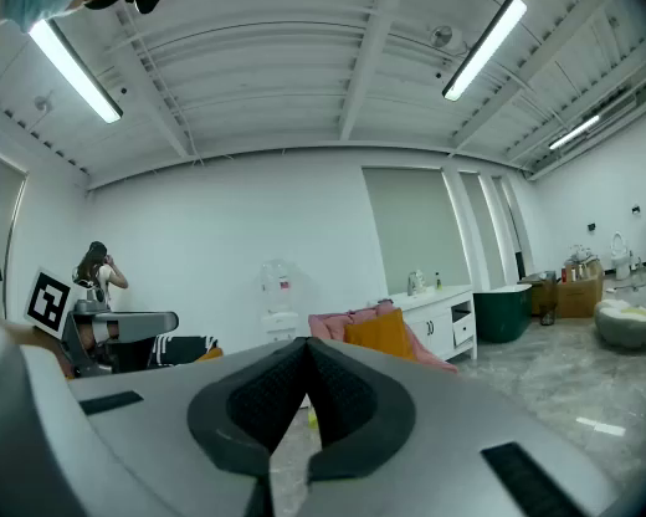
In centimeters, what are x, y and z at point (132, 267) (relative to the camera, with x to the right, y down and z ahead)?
(-223.1, 15.1, 157.8)

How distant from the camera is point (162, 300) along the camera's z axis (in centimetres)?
161.3

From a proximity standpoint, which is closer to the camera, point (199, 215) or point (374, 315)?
point (374, 315)

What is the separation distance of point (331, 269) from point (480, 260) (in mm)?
2332

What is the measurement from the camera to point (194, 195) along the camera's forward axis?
1.839m

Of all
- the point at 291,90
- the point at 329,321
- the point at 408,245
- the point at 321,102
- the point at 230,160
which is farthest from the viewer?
the point at 408,245

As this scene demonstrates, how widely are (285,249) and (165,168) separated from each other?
1983 millimetres

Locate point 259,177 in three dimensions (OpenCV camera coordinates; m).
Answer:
(-0.750, -0.964, 2.011)

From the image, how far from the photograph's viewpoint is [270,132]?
6.362 ft

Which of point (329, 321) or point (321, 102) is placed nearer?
point (329, 321)

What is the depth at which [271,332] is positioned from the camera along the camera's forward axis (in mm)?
1474

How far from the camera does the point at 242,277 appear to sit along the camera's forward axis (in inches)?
71.45

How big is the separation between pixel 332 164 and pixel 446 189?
6.542ft

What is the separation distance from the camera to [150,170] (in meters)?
1.766

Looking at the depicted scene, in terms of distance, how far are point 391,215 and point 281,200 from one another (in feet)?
4.718

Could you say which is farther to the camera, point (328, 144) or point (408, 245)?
point (408, 245)

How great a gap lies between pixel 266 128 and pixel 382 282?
2.262 metres

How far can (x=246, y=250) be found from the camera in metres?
1.862

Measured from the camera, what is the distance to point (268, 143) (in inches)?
75.62

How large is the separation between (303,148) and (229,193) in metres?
1.110

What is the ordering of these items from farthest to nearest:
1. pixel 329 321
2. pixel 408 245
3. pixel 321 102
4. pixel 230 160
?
1. pixel 408 245
2. pixel 230 160
3. pixel 321 102
4. pixel 329 321

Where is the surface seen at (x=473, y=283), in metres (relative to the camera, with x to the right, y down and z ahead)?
(2.319, 0.416, 2.498)

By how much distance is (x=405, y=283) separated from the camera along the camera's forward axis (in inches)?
89.24
